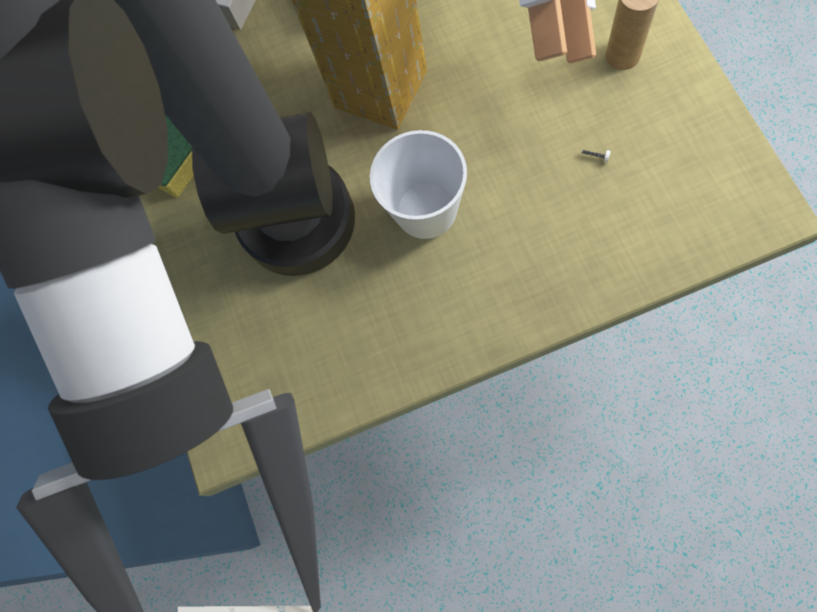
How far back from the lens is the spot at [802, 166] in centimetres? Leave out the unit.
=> 134.0
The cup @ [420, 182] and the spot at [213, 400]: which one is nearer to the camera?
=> spot at [213, 400]
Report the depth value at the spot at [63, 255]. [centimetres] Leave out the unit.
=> 29.9
